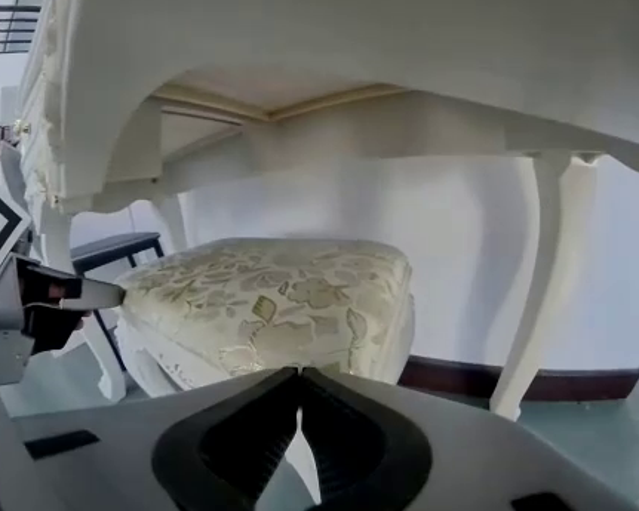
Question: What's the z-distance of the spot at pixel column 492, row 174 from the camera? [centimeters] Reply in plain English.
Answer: Roughly 32.6 cm from the viewpoint.

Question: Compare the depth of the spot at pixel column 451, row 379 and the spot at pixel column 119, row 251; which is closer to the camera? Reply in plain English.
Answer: The spot at pixel column 451, row 379, I think.

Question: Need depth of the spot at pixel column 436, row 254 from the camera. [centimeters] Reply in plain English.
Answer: 41.4 cm or so.

